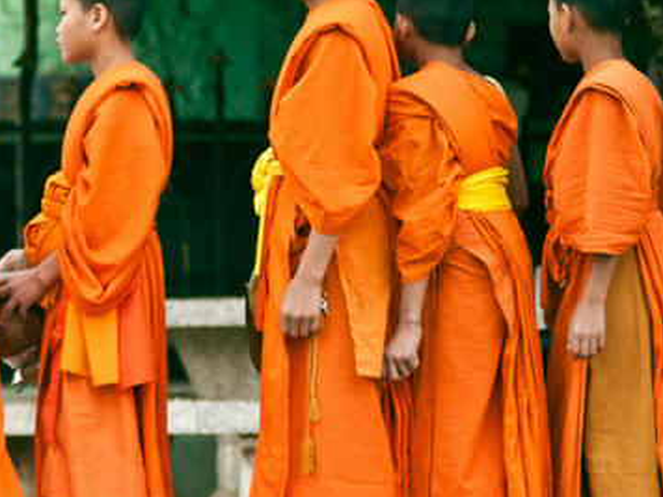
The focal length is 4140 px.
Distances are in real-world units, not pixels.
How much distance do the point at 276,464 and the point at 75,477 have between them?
590 mm

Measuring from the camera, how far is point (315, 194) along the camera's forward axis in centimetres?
1118

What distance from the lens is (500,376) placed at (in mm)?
11642

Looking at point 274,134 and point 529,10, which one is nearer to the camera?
point 274,134

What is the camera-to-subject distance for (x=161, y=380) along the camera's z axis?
12042mm

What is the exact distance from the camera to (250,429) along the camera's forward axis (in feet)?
60.4

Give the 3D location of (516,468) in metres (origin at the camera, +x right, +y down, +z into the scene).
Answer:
(0.51, 0.61, 11.45)

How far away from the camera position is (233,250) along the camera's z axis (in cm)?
2181

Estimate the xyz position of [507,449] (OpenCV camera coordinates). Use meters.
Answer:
(0.49, 0.56, 11.51)

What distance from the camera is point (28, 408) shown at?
18.8 meters

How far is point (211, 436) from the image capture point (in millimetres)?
19972

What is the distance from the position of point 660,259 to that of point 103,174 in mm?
1600

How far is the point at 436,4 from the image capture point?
11878 millimetres

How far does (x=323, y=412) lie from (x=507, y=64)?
1158cm

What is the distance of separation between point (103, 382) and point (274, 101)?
37.2 inches

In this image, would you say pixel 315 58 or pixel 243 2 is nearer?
pixel 315 58

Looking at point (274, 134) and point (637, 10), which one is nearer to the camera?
point (274, 134)

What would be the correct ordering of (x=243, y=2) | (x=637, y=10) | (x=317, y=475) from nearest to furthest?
(x=317, y=475)
(x=637, y=10)
(x=243, y=2)

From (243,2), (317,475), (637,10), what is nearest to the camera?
(317,475)

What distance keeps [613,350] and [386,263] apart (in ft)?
2.25

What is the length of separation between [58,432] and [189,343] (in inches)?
270

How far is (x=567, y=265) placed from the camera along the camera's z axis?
12.0m

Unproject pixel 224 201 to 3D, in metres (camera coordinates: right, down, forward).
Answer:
(-0.52, -0.23, 20.09)
